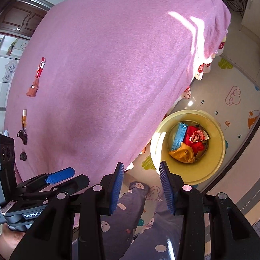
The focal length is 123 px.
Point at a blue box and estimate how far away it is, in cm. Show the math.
Pixel: (179, 136)
Opposite edges: (175, 150), (183, 123)
Apparent span = sqrt((183 - 175)^2 + (150 - 123)^2) = 28 px
Physical span ≈ 14.7 cm
Depth = focal length * physical span / apparent span = 123 * 14.7 / 28 = 64.6 cm
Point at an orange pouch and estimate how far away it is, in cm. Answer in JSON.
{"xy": [183, 154], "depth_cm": 58.4}
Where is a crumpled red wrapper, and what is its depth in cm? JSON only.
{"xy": [198, 136], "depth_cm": 57.8}
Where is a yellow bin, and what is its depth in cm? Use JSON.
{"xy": [217, 166], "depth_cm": 37.4}
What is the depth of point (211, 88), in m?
0.586
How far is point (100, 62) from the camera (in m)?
0.225
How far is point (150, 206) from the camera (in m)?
0.758
